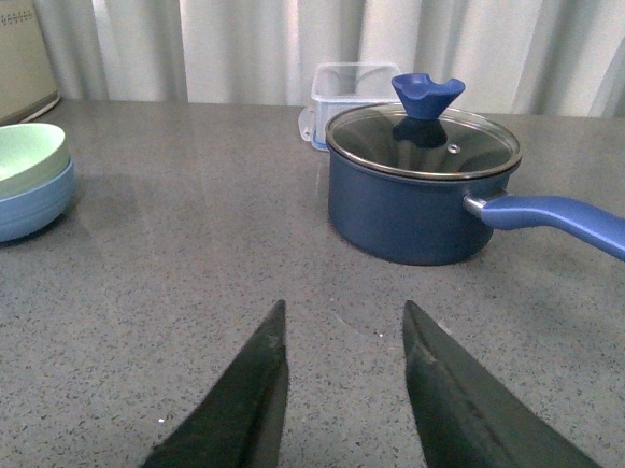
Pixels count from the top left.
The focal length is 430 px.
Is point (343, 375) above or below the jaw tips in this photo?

below

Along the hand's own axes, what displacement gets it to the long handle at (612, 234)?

right by 170 millimeters, then down by 61 millimeters, then forward by 129 millimeters

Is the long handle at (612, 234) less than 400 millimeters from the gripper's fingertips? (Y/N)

Y

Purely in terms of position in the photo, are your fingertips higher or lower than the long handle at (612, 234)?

lower

